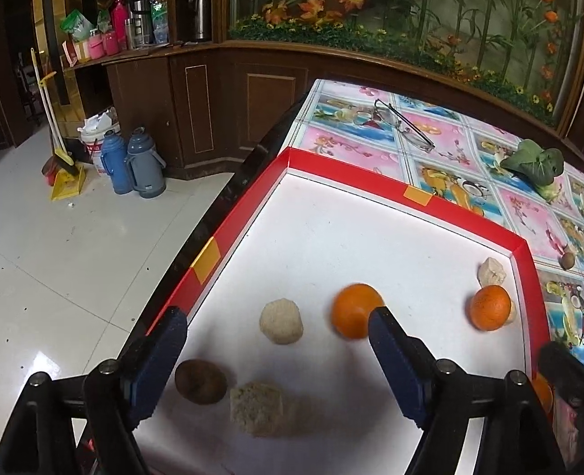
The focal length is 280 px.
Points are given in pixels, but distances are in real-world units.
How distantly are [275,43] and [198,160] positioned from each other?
71.6 centimetres

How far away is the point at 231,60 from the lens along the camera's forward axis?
101.8cm

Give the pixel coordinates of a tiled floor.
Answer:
(32, 253)

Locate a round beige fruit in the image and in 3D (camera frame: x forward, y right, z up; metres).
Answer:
(282, 320), at (0.137, -0.004, -0.042)

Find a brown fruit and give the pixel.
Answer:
(200, 382)

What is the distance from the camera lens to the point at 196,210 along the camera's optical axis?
1262mm

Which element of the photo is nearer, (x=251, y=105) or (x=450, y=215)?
(x=450, y=215)

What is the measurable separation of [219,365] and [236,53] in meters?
1.23

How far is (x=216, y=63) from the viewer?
1032mm

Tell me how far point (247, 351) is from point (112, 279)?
109.0 cm

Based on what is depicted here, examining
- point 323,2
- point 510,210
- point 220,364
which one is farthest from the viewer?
point 323,2

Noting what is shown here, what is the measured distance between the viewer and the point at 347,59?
37.00 inches

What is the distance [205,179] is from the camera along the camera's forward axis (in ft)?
4.64

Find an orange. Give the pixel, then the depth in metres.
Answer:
(353,311), 0.134 metres

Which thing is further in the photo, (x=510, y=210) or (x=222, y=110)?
(x=222, y=110)

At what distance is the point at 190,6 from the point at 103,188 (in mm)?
1096

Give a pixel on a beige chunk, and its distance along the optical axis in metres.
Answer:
(258,408), 0.099 metres

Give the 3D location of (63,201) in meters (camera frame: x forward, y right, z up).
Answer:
(1.232, -1.350, 0.214)

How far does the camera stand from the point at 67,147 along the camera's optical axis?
130.4cm

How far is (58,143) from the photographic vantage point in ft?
3.94

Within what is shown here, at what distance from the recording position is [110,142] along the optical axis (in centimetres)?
109.4

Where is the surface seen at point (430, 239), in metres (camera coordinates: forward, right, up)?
(0.214, 0.117, -0.002)
